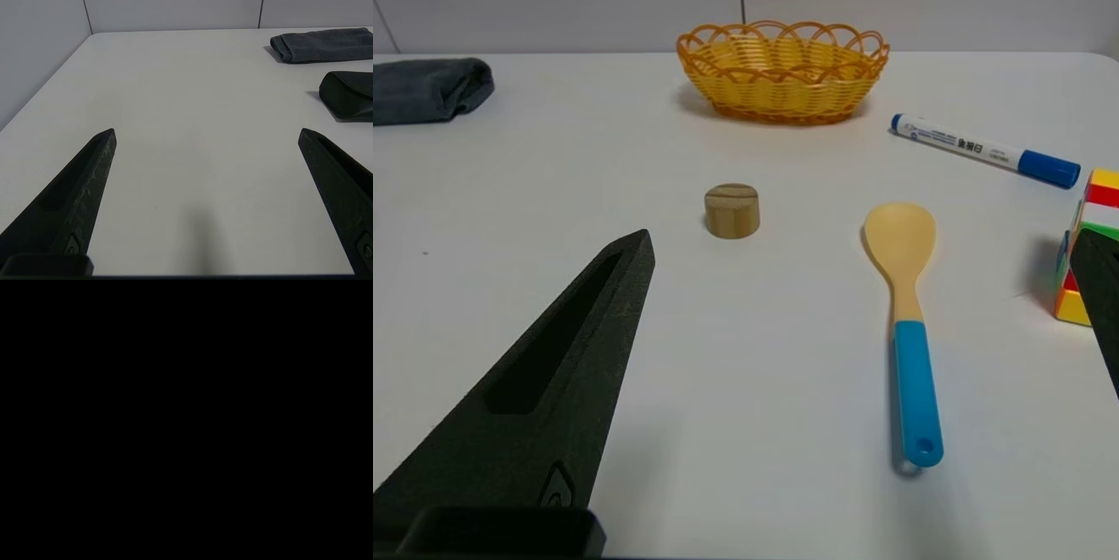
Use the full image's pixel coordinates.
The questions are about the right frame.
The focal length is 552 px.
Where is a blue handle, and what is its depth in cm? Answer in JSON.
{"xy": [917, 386], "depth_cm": 22.3}
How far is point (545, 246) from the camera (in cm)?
32.6
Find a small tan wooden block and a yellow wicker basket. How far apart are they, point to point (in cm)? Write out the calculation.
Small tan wooden block: at (732, 210), depth ≈ 31.9 cm
Yellow wicker basket: at (784, 70), depth ≈ 48.1 cm
Gap in the image plane ≈ 14.1 cm
Depth gap = 48.1 − 31.9 = 16.2 cm
Total distance = √(gap in the image plane² + depth gap²) = √(14.1² + 16.2²) = 21.5 cm
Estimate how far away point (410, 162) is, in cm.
40.8
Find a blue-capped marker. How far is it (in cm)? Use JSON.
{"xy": [983, 149], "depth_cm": 39.6}
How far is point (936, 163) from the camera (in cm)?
39.1
